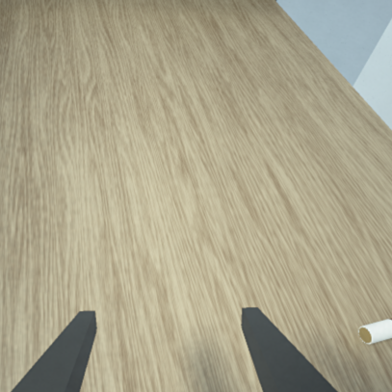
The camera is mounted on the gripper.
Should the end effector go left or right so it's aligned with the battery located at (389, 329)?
Right!
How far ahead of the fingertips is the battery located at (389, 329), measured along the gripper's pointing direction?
Estimated 0.11 m.
